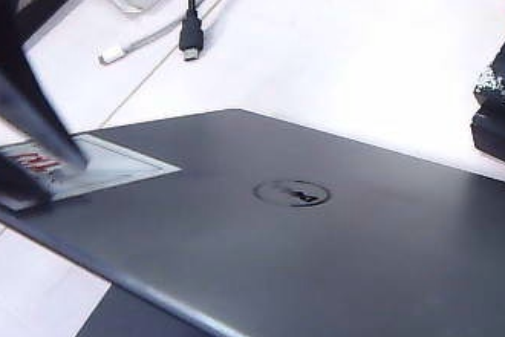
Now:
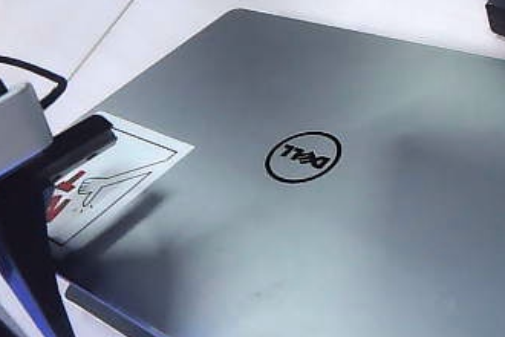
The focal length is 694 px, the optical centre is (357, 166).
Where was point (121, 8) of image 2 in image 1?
[122, 99]
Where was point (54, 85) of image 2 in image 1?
hidden
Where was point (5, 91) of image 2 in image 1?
moved
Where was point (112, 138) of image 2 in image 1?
moved
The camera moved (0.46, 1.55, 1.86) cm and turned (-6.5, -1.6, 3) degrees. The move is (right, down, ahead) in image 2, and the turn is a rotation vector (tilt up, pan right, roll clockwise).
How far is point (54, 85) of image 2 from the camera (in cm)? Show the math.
In image 1: hidden, so can't triangulate
Depth by eye: about 57.9 cm
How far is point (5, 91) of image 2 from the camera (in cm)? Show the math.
In image 1: it moved, so can't triangulate
Depth by eye: about 23.2 cm
